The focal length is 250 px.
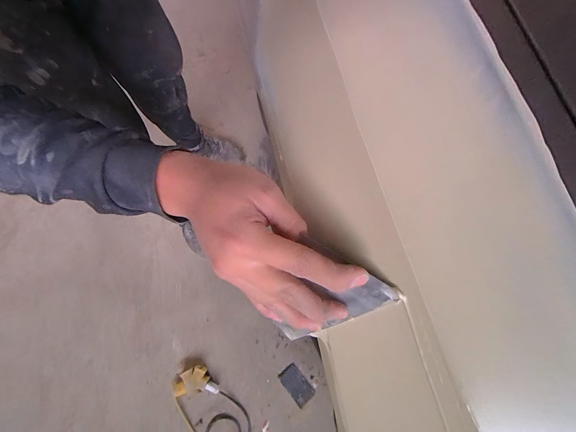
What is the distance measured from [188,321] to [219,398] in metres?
0.28

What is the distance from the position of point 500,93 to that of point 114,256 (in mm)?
1212

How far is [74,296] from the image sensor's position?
94.8cm

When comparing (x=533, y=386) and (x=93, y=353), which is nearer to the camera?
(x=533, y=386)

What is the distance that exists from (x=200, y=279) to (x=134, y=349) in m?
0.32

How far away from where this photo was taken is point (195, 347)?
0.88 meters

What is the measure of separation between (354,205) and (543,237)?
0.338 ft

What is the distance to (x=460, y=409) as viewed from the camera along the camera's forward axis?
0.490ft

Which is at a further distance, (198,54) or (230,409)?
(198,54)

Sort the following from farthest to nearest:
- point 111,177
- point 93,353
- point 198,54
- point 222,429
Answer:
point 198,54 → point 93,353 → point 222,429 → point 111,177

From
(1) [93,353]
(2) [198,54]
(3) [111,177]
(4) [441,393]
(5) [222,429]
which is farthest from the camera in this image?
(2) [198,54]

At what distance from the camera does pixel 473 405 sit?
5.65 inches

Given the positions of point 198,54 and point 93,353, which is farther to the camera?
point 198,54

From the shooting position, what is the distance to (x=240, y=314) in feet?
3.08

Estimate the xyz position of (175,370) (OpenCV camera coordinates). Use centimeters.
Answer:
(-38.2, 52.5, 85.5)

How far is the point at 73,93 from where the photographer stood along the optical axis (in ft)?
1.35

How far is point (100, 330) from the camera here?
0.92 meters

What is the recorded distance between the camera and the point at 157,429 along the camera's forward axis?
81.0 centimetres

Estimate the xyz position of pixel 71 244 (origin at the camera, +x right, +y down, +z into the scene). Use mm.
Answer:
(-879, 115, 1021)

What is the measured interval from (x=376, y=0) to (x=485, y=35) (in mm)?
83

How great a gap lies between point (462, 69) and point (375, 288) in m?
0.14

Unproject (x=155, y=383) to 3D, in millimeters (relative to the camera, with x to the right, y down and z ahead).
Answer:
(-446, 564, 845)

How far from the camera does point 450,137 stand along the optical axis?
156 mm
